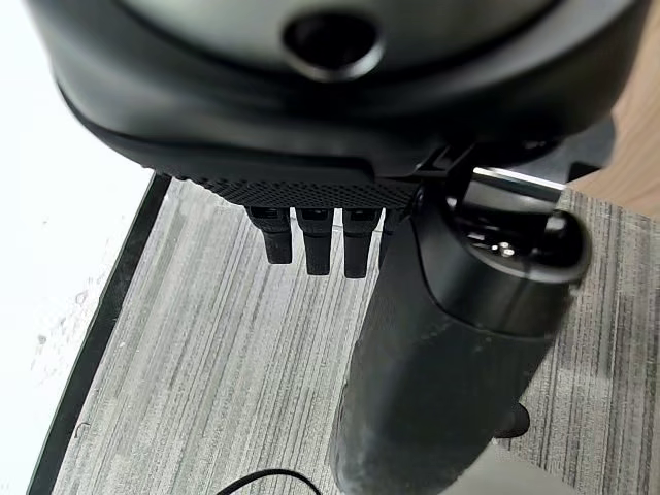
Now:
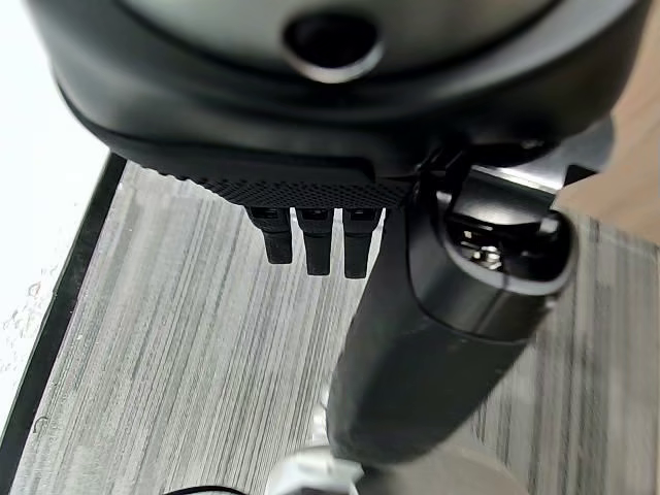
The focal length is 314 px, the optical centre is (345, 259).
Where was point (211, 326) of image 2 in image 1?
[248, 338]
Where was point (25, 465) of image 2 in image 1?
[66, 470]
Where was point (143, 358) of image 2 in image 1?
[181, 368]
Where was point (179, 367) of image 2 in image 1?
[216, 379]
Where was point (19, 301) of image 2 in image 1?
[66, 309]
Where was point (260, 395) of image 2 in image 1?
[295, 413]
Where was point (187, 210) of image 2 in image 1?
[228, 221]
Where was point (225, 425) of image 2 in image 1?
[259, 442]
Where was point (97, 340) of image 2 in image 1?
[138, 348]
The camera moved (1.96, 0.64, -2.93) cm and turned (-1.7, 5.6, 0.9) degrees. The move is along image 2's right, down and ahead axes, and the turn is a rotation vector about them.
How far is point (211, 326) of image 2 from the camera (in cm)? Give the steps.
Match in image 1: (248, 338)
Lens distortion: small
Corrected for the turn = (248, 338) rotated by (1.7, -5.6, -0.9) degrees = (215, 333)
Shift in y = 333 - 326 = 7 px, too small to triangulate
Depth ≈ 64.0 cm
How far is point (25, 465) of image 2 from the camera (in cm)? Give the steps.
Match in image 1: (66, 470)
Lens distortion: too large to triangulate
Depth ≈ 59.4 cm
